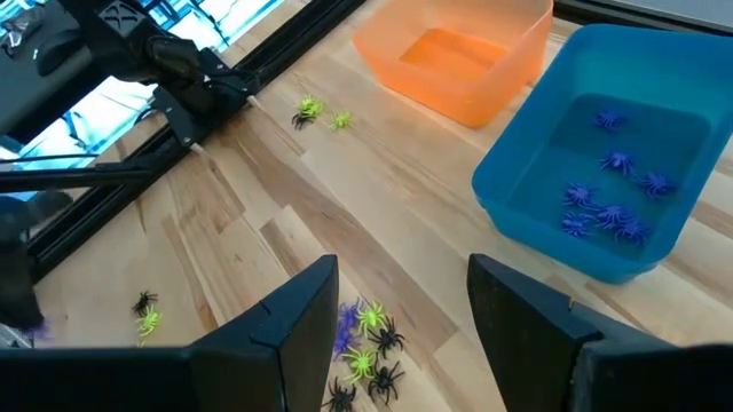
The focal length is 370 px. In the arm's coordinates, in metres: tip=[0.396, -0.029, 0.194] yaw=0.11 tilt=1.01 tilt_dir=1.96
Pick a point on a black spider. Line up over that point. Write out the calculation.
Black spider: pixel (383, 381)
Going straight down, the gripper lands at: (502, 376)
Offset right in the image ≈ -0.090 m
Offset up in the image ≈ 0.002 m
Image right, in the arm's axes = (cos(yaw), sin(yaw)) = (cos(0.11), sin(0.11)) = (0.994, 0.110)
Image up, in the arm's axes = (-sin(yaw), cos(yaw)) = (-0.110, 0.994)
Move = offset right · image right + offset up · image up = -0.090 · (0.994, 0.110) + 0.002 · (-0.110, 0.994) = (-0.090, -0.008) m
Goal = tip + move = (0.396, -0.029) + (-0.090, -0.008) = (0.306, -0.037) m
Distance to move = √((-0.090)² + (-0.008)²) = 0.090 m
Already lined up (within 0.02 m)? 0.090 ≥ 0.02, so no
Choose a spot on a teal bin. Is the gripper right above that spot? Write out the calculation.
Teal bin: pixel (630, 97)
Going straight down, the gripper lands at: (502, 376)
Offset right in the image ≈ 0.154 m
Offset up in the image ≈ 0.219 m
Image right, in the arm's axes = (cos(yaw), sin(yaw)) = (cos(0.11), sin(0.11)) = (0.994, 0.110)
Image up, in the arm's axes = (-sin(yaw), cos(yaw)) = (-0.110, 0.994)
Move = offset right · image right + offset up · image up = 0.154 · (0.994, 0.110) + 0.219 · (-0.110, 0.994) = (0.129, 0.235) m
Goal = tip + move = (0.396, -0.029) + (0.129, 0.235) = (0.525, 0.206) m
Distance to move = √(0.129² + 0.235²) = 0.268 m
Lined up (within 0.02 m)? 0.268 ≥ 0.02, so no
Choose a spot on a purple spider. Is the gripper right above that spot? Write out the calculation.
Purple spider: pixel (655, 182)
Going straight down, the gripper lands at: (502, 376)
Offset right in the image ≈ 0.141 m
Offset up in the image ≈ 0.130 m
Image right, in the arm's axes = (cos(yaw), sin(yaw)) = (cos(0.11), sin(0.11)) = (0.994, 0.110)
Image up, in the arm's axes = (-sin(yaw), cos(yaw)) = (-0.110, 0.994)
Move = offset right · image right + offset up · image up = 0.141 · (0.994, 0.110) + 0.130 · (-0.110, 0.994) = (0.126, 0.145) m
Goal = tip + move = (0.396, -0.029) + (0.126, 0.145) = (0.522, 0.116) m
Distance to move = √(0.126² + 0.145²) = 0.192 m
Lined up (within 0.02 m)? 0.192 ≥ 0.02, so no
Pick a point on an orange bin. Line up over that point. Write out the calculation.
Orange bin: pixel (451, 50)
Going straight down, the gripper lands at: (502, 376)
Offset right in the image ≈ 0.010 m, after correcting for the viewing angle (in raw pixels, the point is left of the landing spot)
Offset up in the image ≈ 0.366 m
Image right, in the arm's axes = (cos(yaw), sin(yaw)) = (cos(0.11), sin(0.11)) = (0.994, 0.110)
Image up, in the arm's axes = (-sin(yaw), cos(yaw)) = (-0.110, 0.994)
Move = offset right · image right + offset up · image up = 0.010 · (0.994, 0.110) + 0.366 · (-0.110, 0.994) = (-0.030, 0.365) m
Goal = tip + move = (0.396, -0.029) + (-0.030, 0.365) = (0.366, 0.336) m
Distance to move = √((-0.030)² + 0.365²) = 0.366 m
Already lined up (within 0.02 m)? 0.366 ≥ 0.02, so no
